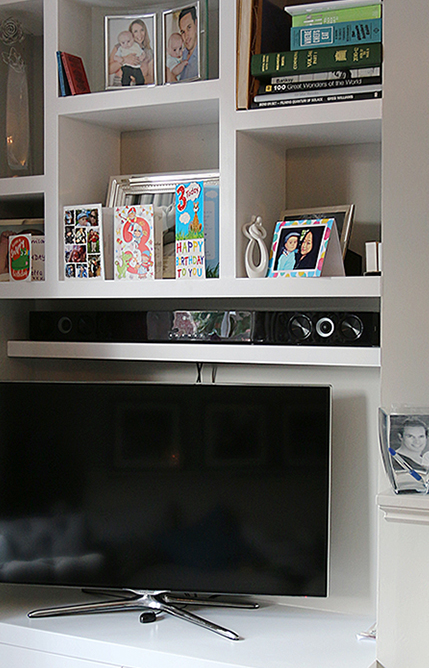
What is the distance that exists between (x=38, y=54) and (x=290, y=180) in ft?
2.89

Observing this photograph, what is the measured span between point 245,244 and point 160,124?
1.76 ft

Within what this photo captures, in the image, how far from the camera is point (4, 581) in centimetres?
257

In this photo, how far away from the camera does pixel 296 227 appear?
2.36 meters

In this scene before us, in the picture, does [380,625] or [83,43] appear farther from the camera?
[83,43]

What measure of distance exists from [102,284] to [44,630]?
2.88ft

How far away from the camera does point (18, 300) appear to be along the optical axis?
292cm

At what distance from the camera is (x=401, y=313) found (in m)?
2.08

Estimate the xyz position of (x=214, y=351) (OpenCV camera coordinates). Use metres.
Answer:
(0.00, 0.04, 2.45)

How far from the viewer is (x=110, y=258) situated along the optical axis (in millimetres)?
2572

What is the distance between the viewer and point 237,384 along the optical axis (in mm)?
2440

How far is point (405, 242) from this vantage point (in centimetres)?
208

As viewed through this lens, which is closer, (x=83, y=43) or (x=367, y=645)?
(x=367, y=645)

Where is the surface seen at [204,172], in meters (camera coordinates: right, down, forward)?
(-0.03, -0.40, 2.51)

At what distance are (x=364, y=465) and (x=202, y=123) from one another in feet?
3.33

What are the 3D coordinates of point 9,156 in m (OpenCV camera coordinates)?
(-0.56, -0.49, 2.76)

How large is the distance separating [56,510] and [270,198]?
968 mm

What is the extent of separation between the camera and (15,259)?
8.85 feet

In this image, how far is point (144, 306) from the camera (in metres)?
2.82

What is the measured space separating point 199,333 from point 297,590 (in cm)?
68
